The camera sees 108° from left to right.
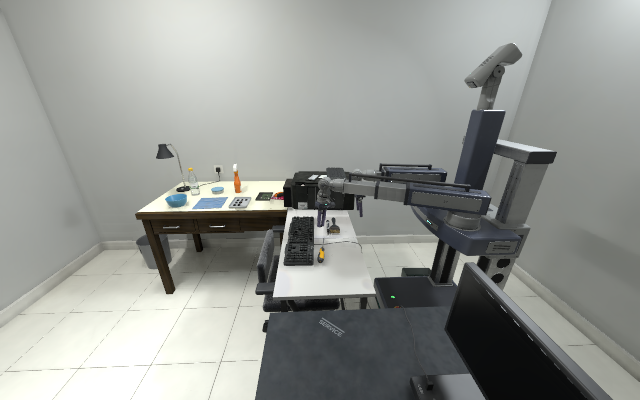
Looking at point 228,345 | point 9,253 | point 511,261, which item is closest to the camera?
point 511,261

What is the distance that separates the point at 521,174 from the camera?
95.5 cm

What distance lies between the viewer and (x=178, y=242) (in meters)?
2.415

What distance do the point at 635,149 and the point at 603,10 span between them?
0.901 m

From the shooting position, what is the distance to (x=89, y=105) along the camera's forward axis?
74.41 inches

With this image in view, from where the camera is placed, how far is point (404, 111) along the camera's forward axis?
6.657ft

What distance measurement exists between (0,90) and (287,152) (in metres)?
1.997

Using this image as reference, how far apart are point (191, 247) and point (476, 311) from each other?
8.393 feet

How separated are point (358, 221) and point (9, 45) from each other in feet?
9.907

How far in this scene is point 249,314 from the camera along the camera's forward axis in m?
1.706

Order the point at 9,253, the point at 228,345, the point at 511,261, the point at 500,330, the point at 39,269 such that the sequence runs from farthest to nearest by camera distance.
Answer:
the point at 39,269 → the point at 9,253 → the point at 228,345 → the point at 511,261 → the point at 500,330

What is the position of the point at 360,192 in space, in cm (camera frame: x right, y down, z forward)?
(19.7, -3.6, 114.4)

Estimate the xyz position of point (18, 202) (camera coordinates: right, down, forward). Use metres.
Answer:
(-2.192, 0.018, 1.710)

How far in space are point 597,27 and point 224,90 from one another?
2.569 metres

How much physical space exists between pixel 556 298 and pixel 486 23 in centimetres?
214.1

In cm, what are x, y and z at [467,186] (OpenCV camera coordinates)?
(62.4, -5.7, 99.5)

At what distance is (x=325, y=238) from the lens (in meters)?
1.269

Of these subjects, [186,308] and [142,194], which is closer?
[186,308]

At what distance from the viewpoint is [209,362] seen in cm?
139.7

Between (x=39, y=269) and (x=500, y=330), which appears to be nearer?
(x=500, y=330)

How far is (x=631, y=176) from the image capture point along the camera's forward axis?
134.3 cm

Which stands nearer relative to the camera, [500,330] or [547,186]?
[500,330]

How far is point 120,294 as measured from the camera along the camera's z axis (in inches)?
73.65
